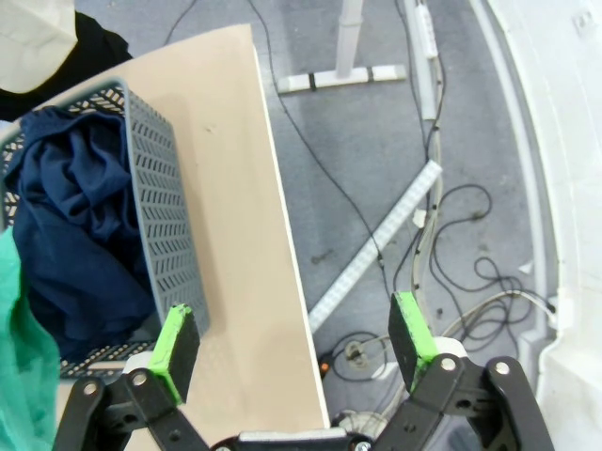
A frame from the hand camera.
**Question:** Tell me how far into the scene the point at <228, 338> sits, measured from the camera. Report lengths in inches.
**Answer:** Approximately 16.0 in.

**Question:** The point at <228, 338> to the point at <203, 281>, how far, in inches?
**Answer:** Approximately 3.0 in.

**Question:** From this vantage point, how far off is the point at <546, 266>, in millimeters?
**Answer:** Approximately 1188 mm.

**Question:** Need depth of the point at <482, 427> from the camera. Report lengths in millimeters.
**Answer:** Approximately 83 mm.

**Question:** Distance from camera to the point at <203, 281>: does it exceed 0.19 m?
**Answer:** Yes.

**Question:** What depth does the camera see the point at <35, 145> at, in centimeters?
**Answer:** Approximately 24.8 cm.

